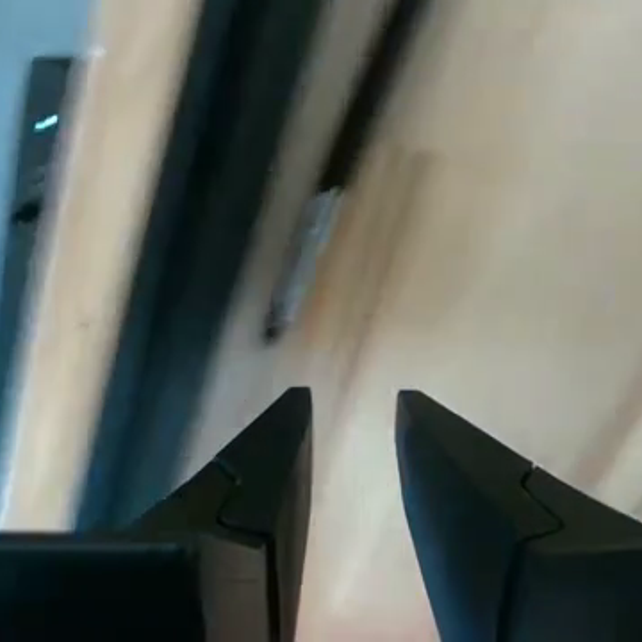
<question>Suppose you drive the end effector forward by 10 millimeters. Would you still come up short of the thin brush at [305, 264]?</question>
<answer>yes</answer>
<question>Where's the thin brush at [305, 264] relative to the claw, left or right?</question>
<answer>left</answer>
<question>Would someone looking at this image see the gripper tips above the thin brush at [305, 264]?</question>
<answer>no</answer>
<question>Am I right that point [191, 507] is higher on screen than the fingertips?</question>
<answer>no</answer>
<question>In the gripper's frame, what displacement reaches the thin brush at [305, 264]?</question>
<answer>10 millimeters to the left, then 26 millimeters up, then 21 millimeters forward</answer>
